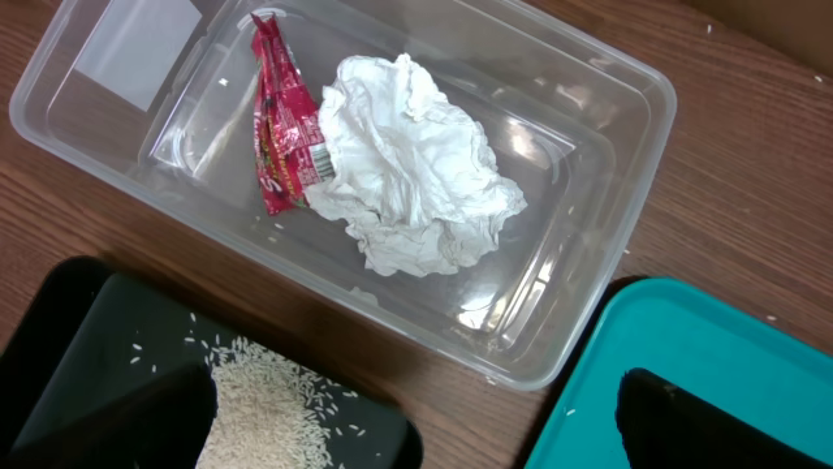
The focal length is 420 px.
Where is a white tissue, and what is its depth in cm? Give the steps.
Pixel: (421, 194)
Endpoints: (324, 87), (479, 257)
Apparent size = √((479 - 324)² + (257 - 87)²) = 230 px
Actual size ≈ 16.3 cm
Distance = focal length × actual size / apparent size = 420 × 16.3 / 230 = 29.8 cm
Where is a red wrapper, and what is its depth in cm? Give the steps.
Pixel: (290, 149)
Endpoints: (255, 116), (313, 102)
Apparent size = √((313 - 255)² + (116 - 102)²) = 60 px
Actual size ≈ 4.2 cm
Distance = focal length × actual size / apparent size = 420 × 4.2 / 60 = 29.4 cm
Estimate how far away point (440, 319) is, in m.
0.312
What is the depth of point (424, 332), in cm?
30.6
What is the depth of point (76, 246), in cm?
31.8
